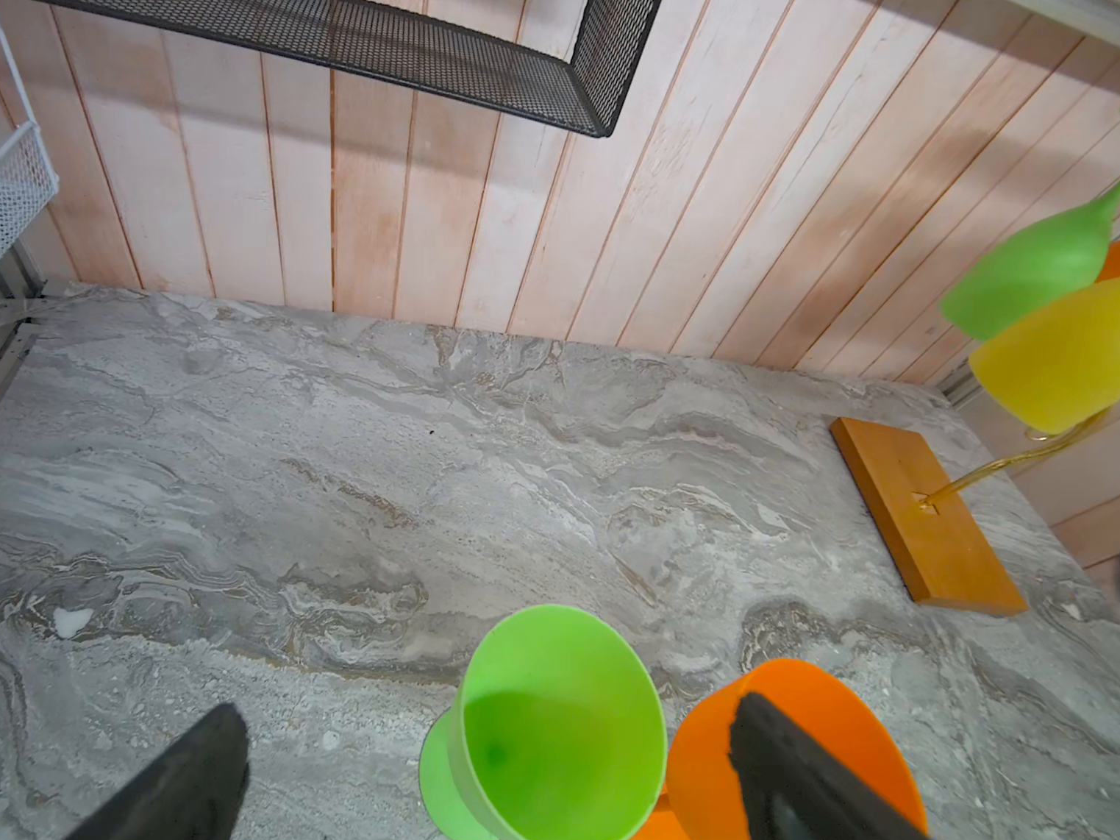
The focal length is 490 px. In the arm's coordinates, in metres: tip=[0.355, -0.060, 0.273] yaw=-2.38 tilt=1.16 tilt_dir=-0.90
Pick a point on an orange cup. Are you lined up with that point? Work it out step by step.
Orange cup: at (803, 691)
Spot straight below the gripper: (388, 831)
Error right in the image: about 0.178 m
Error up in the image: about 0.042 m
Image right, in the arm's axes = (cos(yaw), sin(yaw)) = (cos(-2.38), sin(-2.38)) = (-0.724, -0.690)
Image up, in the arm's axes = (-sin(yaw), cos(yaw)) = (0.690, -0.724)
Move = error right * image right + error up * image up = 0.178 * (-0.724, -0.690) + 0.042 * (0.690, -0.724) = (-0.100, -0.153) m
New position = tip + move = (0.355, -0.060) + (-0.100, -0.153) = (0.255, -0.213) m
Length of the move = sqrt((-0.100)^2 + (-0.153)^2) = 0.183 m
Lined up (within 0.02 m)? 0.183 >= 0.02, so no
